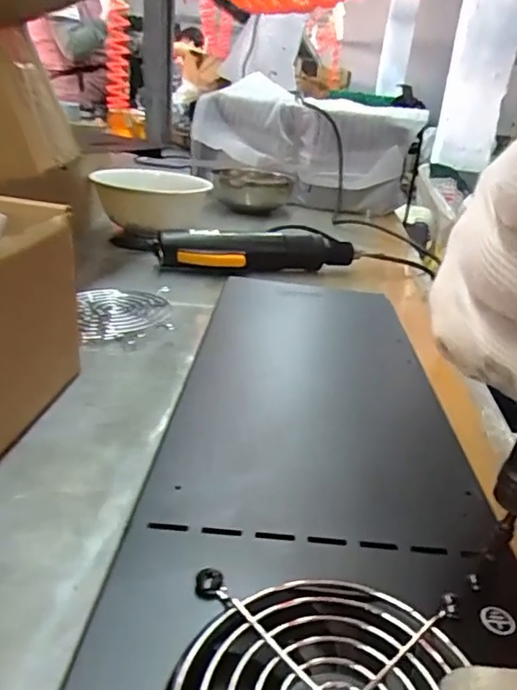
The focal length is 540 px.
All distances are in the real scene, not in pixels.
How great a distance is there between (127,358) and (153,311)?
7.7 cm

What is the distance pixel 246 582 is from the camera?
0.18 m

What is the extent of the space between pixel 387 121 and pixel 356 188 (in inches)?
4.47

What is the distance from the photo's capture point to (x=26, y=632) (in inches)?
7.45

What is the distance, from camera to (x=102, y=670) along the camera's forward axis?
15.7cm

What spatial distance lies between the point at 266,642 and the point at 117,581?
0.180 ft

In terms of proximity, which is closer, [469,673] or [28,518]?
[469,673]

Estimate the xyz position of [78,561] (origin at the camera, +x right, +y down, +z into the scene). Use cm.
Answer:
(-7.1, 8.6, 21.8)

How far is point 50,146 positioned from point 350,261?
13.08 inches

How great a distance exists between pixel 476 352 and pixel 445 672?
0.09m

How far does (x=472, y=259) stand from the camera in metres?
0.15

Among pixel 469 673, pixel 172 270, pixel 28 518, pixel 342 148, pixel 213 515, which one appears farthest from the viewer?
pixel 342 148

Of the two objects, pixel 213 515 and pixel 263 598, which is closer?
pixel 263 598

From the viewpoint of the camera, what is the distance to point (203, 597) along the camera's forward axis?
17.7 centimetres

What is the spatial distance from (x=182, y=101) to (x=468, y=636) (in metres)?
2.15

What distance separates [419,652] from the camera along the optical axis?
15.7 cm

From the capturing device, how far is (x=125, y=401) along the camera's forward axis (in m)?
0.34

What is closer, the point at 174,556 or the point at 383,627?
the point at 383,627

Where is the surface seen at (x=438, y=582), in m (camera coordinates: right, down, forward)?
(0.064, 0.085, 0.186)

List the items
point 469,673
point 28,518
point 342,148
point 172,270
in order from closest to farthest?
point 469,673
point 28,518
point 172,270
point 342,148

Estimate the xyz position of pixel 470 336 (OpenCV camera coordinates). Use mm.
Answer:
(59, -2, 147)

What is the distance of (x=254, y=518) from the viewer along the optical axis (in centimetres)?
21.1

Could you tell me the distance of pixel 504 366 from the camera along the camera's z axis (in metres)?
0.14
